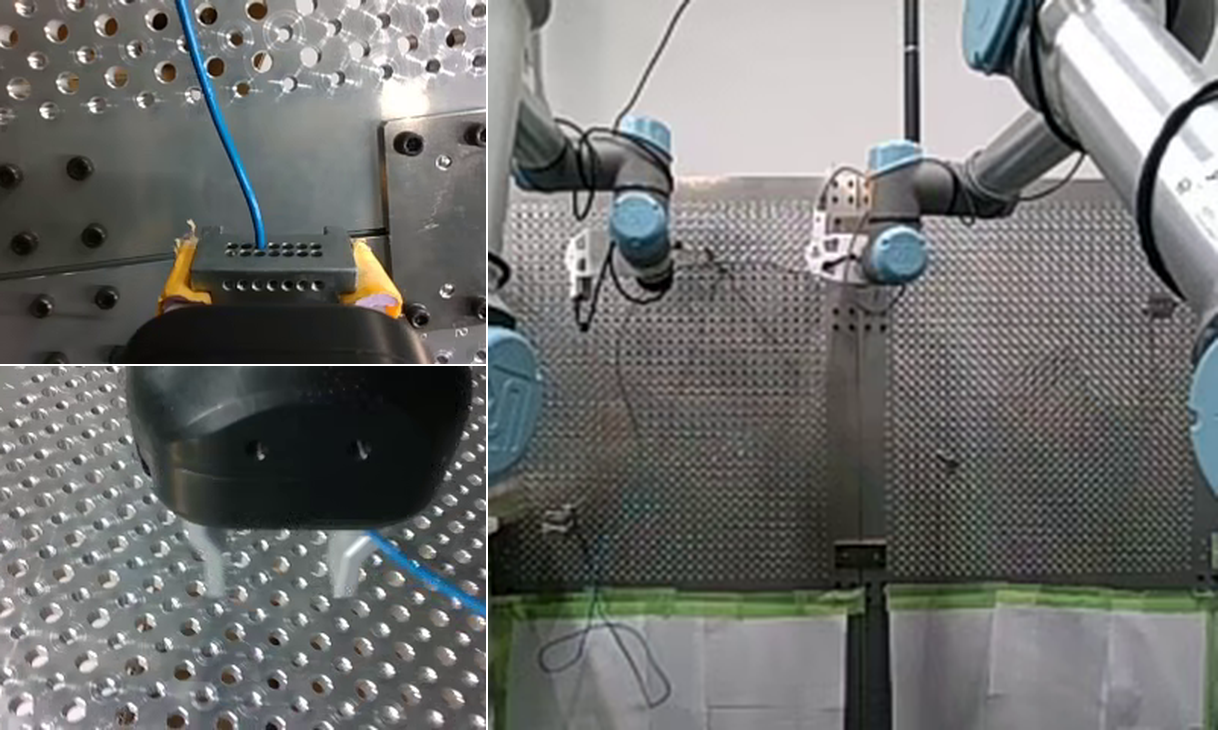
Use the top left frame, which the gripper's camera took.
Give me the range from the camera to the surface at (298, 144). Approximately 0.197 meters
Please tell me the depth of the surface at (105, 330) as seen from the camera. Approximately 0.215 meters
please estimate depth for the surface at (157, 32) Approximately 0.188 meters
